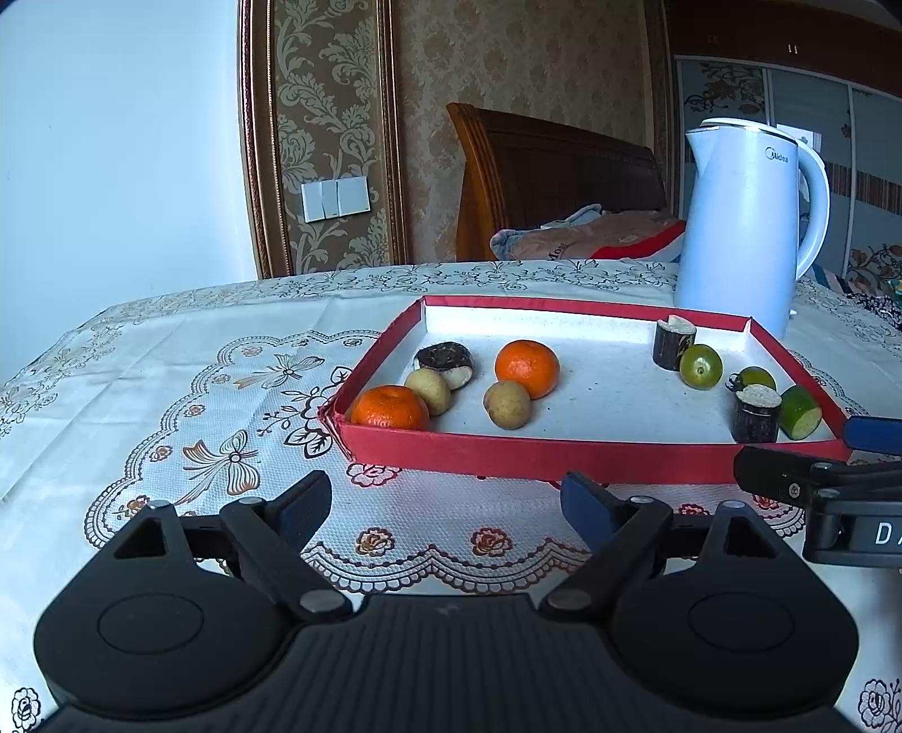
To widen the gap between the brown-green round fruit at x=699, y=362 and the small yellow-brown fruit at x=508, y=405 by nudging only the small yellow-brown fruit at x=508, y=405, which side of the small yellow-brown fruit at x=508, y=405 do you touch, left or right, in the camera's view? right
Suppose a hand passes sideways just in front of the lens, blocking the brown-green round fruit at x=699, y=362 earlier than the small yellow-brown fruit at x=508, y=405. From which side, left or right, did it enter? right
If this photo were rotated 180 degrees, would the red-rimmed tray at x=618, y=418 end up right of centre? no
